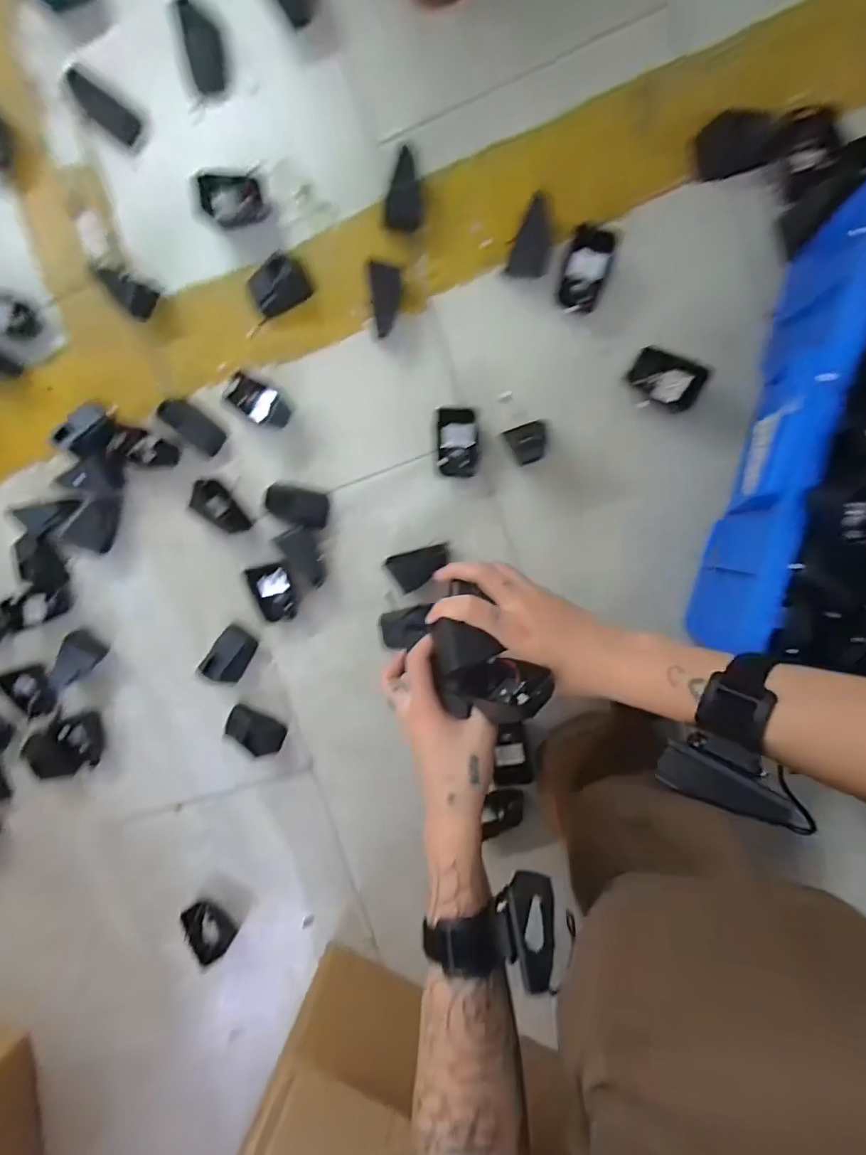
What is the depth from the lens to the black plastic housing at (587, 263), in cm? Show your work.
Opposite edges: (598, 225), (571, 313)
True size across the line of sight ≈ 8.7 cm
Size in the image = √((598 − 571)² + (313 − 225)²) = 92 px
Focal length ≈ 500 px
Depth = focal length × true size / size in the image = 500 × 8.7 / 92 = 47.3 cm
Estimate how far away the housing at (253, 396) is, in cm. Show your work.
Opposite edges: (228, 383), (290, 420)
True size across the line of sight ≈ 7.8 cm
Size in the image = √((290 − 228)² + (420 − 383)²) = 72 px
Depth = focal length × true size / size in the image = 500 × 7.8 / 72 = 54.2 cm
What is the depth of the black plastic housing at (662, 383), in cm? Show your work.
Opposite edges: (631, 365), (700, 393)
True size across the line of sight ≈ 7.1 cm
Size in the image = √((700 − 631)² + (393 − 365)²) = 74 px
Depth = focal length × true size / size in the image = 500 × 7.1 / 74 = 48.0 cm
